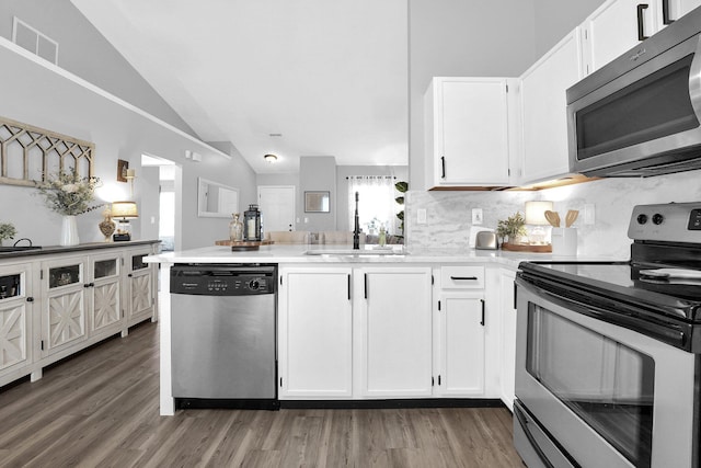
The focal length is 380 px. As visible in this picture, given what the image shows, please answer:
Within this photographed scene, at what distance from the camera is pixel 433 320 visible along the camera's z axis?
220 centimetres

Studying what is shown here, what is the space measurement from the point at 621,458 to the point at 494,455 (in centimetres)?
107

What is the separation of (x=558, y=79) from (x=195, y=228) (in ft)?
20.4

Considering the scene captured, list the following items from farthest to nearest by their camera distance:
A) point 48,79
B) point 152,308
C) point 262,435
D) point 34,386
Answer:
point 152,308 > point 48,79 > point 34,386 > point 262,435

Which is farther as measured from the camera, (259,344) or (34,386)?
(34,386)

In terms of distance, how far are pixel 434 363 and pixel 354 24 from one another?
423 centimetres

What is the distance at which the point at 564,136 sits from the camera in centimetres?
199

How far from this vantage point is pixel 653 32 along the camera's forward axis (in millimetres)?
1399

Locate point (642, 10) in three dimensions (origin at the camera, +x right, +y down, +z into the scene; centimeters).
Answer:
(108, -83, 140)

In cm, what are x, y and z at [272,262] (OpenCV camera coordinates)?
(-45, 16, 216)

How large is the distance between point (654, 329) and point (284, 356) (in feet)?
5.91

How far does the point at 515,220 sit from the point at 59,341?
3.52m

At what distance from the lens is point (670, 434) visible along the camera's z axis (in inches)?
27.8

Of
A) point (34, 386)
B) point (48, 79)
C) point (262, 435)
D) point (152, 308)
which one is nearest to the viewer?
point (262, 435)

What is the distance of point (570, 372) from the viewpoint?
3.66 ft

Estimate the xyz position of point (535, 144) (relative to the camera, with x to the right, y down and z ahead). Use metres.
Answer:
(1.11, -0.54, 2.28)

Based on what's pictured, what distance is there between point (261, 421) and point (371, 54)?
480cm

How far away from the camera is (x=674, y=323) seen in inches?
28.4

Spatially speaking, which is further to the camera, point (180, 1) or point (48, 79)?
point (180, 1)

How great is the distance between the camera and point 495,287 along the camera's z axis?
2180 millimetres

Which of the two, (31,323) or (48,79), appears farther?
(48,79)

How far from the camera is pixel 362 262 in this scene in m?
2.16

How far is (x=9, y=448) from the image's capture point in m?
1.83
